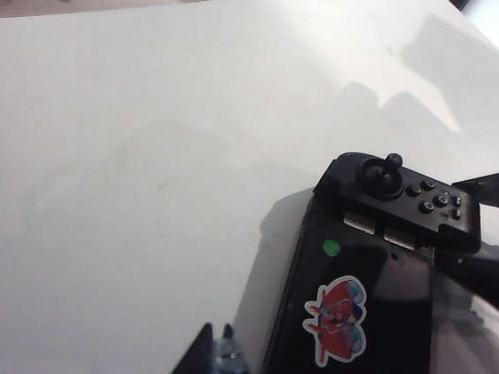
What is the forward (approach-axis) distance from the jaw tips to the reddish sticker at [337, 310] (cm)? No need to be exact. 9cm
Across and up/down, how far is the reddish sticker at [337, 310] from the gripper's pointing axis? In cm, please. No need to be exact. right 5cm, then down 9cm
